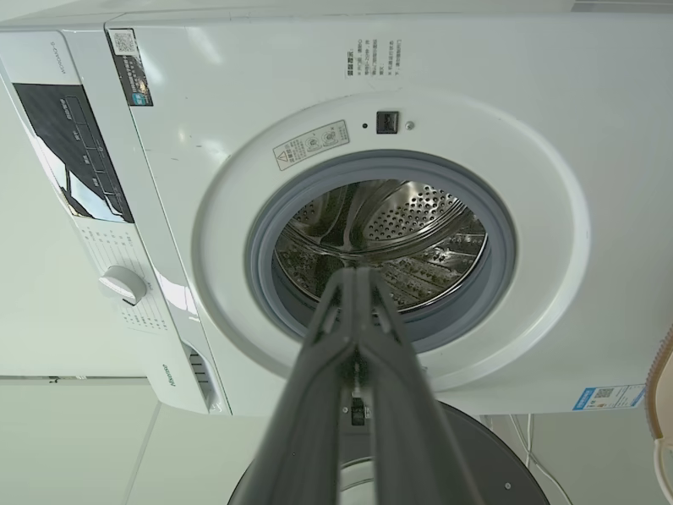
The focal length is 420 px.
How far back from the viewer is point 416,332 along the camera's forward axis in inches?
25.36

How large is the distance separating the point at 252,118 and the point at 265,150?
4.3cm

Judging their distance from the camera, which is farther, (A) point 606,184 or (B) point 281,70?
(A) point 606,184

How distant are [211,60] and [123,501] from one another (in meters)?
1.375

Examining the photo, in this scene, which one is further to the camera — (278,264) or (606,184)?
(278,264)

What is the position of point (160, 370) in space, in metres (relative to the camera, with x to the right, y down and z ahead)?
(-0.284, 0.190, 0.677)

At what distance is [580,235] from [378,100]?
28.9 centimetres

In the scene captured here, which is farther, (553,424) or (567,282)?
(553,424)

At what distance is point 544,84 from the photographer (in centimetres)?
37.3

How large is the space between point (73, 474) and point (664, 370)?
161.1cm

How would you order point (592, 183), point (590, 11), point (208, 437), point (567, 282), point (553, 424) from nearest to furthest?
point (590, 11), point (592, 183), point (567, 282), point (553, 424), point (208, 437)

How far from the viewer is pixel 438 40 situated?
1.160 ft

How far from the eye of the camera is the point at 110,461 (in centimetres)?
137.3

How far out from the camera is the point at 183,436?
4.674 ft

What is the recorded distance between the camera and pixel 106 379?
1697 mm

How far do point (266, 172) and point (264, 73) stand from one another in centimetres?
10.8

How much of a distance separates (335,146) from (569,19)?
0.767 feet

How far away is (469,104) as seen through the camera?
1.293 feet

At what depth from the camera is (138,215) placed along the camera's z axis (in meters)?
0.483

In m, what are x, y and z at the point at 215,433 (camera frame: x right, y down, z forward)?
(-0.416, 0.617, 1.430)

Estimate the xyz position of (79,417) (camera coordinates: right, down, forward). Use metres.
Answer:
(-0.953, 0.609, 1.549)

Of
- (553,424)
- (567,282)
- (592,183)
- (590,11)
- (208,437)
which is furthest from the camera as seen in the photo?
(208,437)

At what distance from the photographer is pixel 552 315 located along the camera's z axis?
564 mm
